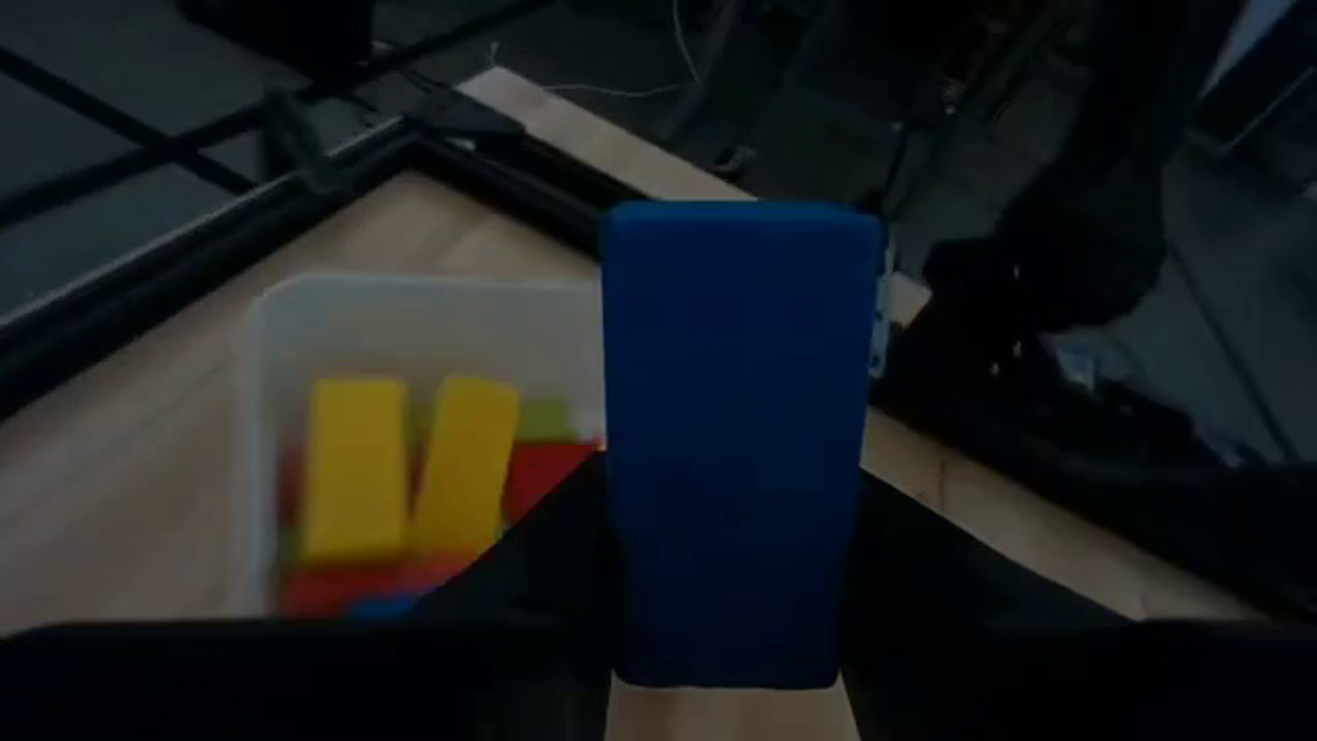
Quick one: is the blue bar located at [741, 443] under 5 cm wide?
=> yes
